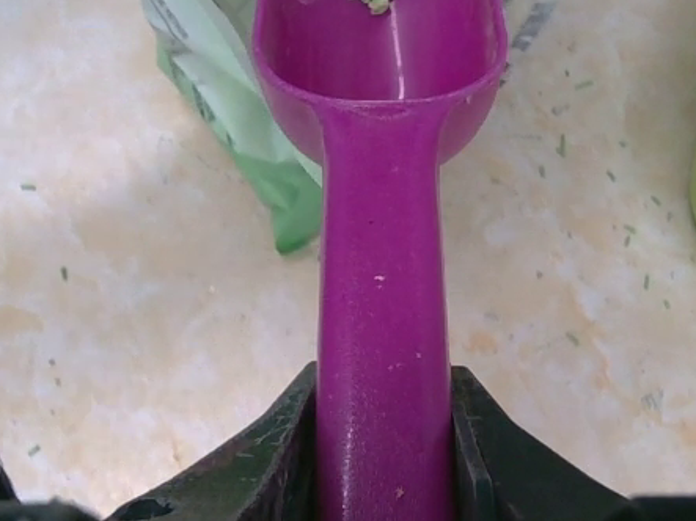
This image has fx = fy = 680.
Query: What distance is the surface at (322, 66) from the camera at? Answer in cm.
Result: 17.7
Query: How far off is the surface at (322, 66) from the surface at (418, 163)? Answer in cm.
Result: 5.6
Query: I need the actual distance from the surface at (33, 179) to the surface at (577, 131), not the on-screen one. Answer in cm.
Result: 26.8
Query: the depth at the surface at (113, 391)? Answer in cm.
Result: 31.0
